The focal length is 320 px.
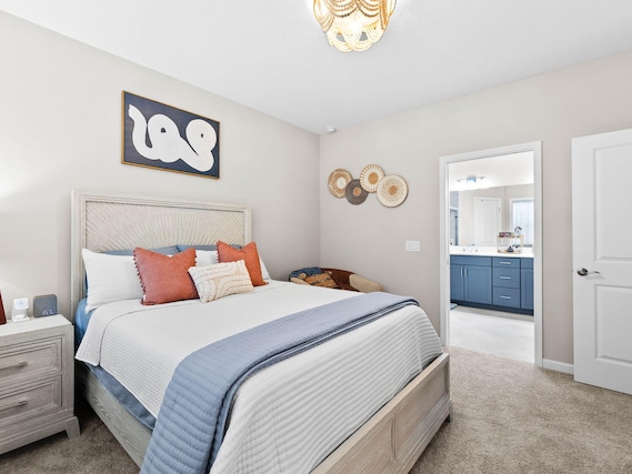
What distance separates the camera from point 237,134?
11.0 feet

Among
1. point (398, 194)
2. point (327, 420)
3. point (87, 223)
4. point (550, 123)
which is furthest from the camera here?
point (398, 194)

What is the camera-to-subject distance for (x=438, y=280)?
11.1 ft

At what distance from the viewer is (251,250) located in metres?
2.79

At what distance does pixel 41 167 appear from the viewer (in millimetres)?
2153

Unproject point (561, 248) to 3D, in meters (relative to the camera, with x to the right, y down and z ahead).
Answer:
(2.08, 0.09, 2.72)

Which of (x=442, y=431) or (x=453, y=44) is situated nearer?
(x=442, y=431)

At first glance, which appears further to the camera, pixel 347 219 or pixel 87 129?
pixel 347 219

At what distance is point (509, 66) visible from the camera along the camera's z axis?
265 cm

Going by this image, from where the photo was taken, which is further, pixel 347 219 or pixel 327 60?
pixel 347 219

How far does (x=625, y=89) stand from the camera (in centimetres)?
246

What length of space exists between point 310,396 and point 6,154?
95.3 inches

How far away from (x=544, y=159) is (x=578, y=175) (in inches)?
13.4

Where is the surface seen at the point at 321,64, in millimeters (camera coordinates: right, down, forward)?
(45, -1409, 2606)

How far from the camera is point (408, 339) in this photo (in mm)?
1776

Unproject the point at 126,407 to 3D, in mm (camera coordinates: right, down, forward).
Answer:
(-898, 808, 1497)

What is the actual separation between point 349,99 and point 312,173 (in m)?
1.23

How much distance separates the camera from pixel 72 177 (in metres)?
2.29

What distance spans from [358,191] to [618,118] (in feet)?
7.75

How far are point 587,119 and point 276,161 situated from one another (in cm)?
292

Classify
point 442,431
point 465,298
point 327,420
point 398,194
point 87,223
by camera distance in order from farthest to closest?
point 465,298, point 398,194, point 87,223, point 442,431, point 327,420

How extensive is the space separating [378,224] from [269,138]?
164cm

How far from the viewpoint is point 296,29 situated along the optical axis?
215 cm
